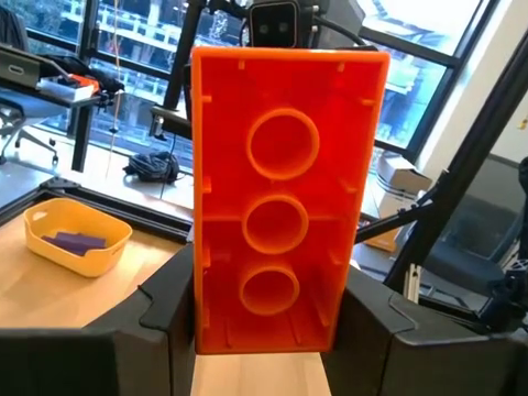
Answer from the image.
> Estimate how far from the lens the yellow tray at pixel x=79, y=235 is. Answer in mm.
586mm.
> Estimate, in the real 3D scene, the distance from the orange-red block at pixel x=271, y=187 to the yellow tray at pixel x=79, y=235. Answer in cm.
57.2cm.
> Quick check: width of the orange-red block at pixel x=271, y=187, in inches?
1.4in.
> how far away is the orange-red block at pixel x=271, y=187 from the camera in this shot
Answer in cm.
7.5cm.
